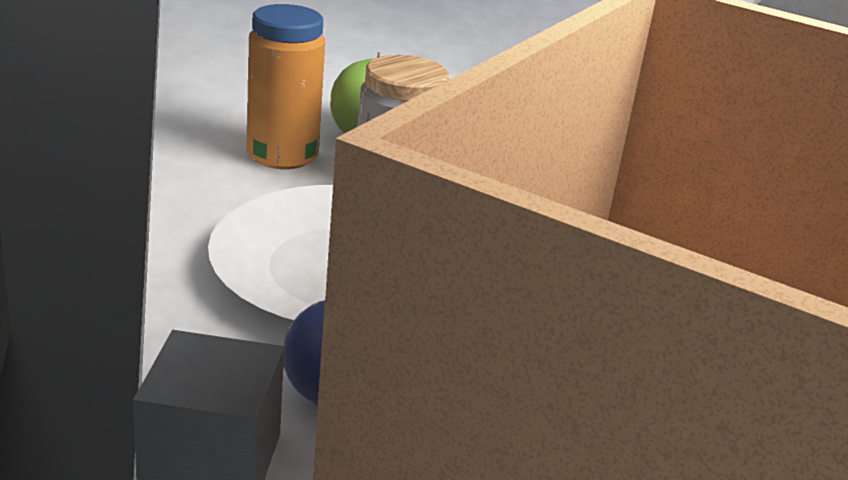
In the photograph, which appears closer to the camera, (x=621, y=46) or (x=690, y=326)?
(x=690, y=326)

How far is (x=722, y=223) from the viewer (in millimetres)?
787

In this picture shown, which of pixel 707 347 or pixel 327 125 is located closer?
pixel 707 347

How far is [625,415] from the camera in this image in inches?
17.49

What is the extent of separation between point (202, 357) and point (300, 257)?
0.223 meters

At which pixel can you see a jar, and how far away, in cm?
(285, 85), 87.9 cm

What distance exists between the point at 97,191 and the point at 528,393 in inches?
81.08

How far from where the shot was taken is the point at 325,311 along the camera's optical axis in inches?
20.32

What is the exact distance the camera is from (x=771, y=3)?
132.68 inches

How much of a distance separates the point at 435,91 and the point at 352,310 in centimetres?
11.8

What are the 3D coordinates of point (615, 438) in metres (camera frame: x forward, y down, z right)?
(0.452, 0.085, 0.082)

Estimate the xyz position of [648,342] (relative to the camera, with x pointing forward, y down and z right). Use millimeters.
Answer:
(424, 41, 90)

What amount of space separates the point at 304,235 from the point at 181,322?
0.142 metres

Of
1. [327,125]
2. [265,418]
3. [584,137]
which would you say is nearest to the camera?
[265,418]

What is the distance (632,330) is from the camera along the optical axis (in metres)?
0.426

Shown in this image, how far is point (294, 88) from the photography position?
2.895 ft

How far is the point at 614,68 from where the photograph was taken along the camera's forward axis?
724 mm

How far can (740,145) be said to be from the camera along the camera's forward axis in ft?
2.484
